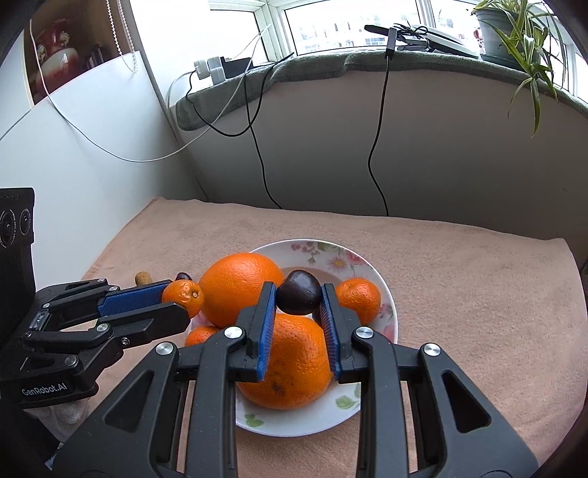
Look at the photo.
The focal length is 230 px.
<question>Assess if point (x=405, y=189) is at a larger distance from the camera than point (x=251, y=147).</question>
<answer>no</answer>
<question>the depth at point (x=377, y=274)? A rough figure will do.</question>
<answer>Roughly 0.18 m.</answer>
<question>In terms of distance to the camera, which is greater: point (x=398, y=353) or point (x=222, y=109)?</question>
<answer>Point (x=222, y=109).</answer>
<question>What's the depth of point (x=201, y=87) in this frame? A rough figure will do.</question>
<answer>It's about 0.45 m away.</answer>
